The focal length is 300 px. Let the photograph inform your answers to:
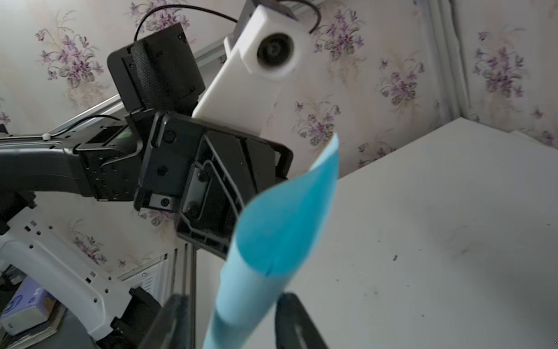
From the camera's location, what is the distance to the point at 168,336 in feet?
0.26

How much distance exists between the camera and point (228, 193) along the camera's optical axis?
0.17 metres

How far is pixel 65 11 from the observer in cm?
52.1

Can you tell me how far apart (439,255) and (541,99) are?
356 millimetres

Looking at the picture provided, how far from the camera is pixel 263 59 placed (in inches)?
6.94

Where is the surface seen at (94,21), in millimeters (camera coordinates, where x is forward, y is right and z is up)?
(544, -378, 292)

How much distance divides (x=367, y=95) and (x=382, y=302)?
0.45 metres

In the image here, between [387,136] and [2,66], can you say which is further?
[387,136]

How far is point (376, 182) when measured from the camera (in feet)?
2.36

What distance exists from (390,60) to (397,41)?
42 mm

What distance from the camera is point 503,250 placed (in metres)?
0.51

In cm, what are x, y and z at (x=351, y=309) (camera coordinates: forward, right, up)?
(50.9, 10.1, -18.4)

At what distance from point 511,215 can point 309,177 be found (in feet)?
1.89

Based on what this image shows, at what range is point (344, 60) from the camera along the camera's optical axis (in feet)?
2.37

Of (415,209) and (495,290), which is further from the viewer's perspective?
(415,209)

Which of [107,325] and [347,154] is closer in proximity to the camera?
[107,325]

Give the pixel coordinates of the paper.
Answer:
(278, 237)

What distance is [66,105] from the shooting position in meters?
0.59
